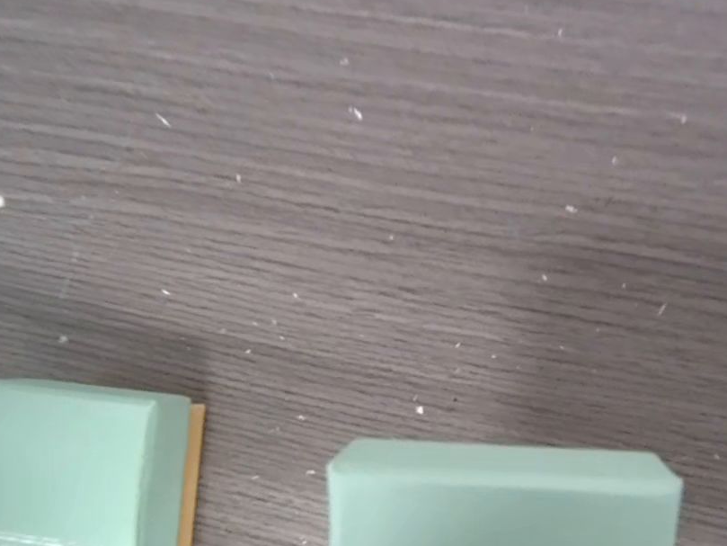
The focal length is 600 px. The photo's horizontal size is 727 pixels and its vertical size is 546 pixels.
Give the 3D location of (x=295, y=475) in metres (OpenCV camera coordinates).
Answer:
(-0.019, 0.057, 0.184)

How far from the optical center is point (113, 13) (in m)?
0.23

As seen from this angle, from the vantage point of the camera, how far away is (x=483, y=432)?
0.17m

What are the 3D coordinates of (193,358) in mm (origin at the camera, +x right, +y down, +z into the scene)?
(-49, 26, 200)

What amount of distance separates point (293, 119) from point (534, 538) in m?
0.15

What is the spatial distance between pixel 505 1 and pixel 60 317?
16.4cm

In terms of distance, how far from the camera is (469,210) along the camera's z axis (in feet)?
0.58

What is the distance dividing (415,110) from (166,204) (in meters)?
0.08

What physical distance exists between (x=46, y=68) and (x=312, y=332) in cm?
12.0

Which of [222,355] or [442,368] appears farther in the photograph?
[222,355]

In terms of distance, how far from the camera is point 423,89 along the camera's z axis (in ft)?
0.61

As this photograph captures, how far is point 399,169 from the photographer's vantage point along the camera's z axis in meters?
0.18

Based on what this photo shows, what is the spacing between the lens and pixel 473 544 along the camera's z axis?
0.251ft

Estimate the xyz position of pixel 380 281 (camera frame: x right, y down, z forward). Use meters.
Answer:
(0.006, 0.003, 0.182)

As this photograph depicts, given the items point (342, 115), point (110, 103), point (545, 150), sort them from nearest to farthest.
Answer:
point (545, 150) → point (342, 115) → point (110, 103)

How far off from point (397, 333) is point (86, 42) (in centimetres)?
13.4

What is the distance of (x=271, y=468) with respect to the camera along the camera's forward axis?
18.7 cm

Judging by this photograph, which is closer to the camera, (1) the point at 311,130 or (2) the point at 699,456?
(2) the point at 699,456

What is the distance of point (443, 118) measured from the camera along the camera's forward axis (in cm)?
18.2

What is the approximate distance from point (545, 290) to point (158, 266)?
12.0 cm

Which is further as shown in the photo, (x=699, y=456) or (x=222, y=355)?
(x=222, y=355)

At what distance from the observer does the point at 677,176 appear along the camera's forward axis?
156 millimetres

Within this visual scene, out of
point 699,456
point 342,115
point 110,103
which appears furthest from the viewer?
point 110,103
